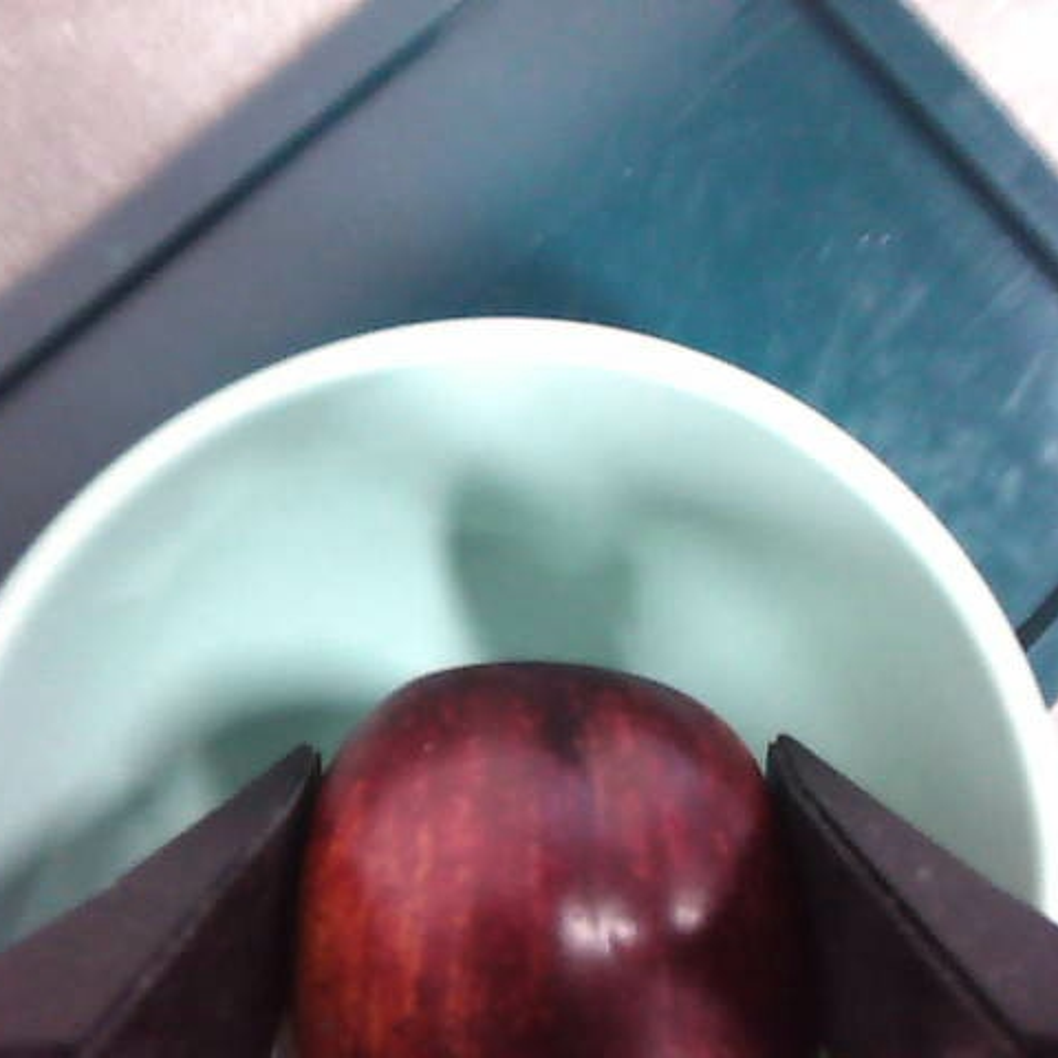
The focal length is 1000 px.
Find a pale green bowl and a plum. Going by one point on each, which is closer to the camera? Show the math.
Pale green bowl: pixel (157, 596), depth ≈ 12.6 cm
Plum: pixel (547, 858), depth ≈ 8.9 cm
Compare the depths: 8.9 < 12.6
Answer: plum
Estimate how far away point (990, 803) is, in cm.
11.8
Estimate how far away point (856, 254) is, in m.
0.178
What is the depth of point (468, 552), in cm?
15.6
